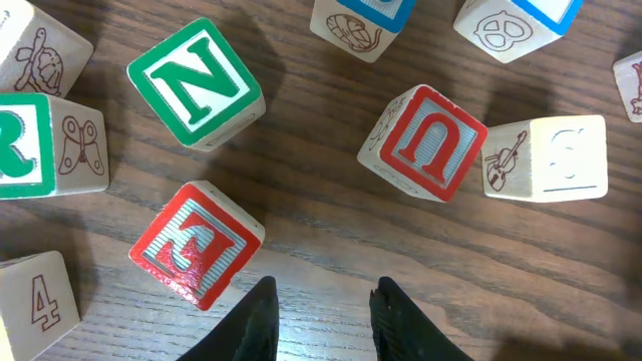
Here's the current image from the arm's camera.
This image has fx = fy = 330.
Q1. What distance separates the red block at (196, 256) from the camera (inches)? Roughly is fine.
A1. 4 inches

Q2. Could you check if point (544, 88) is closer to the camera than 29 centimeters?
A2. yes

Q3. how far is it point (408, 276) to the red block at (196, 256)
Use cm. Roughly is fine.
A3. 9 centimeters

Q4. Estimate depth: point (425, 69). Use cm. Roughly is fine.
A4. 14 centimeters

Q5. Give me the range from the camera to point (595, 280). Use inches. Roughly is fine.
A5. 6 inches

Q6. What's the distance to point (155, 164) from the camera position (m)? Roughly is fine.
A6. 0.13 meters

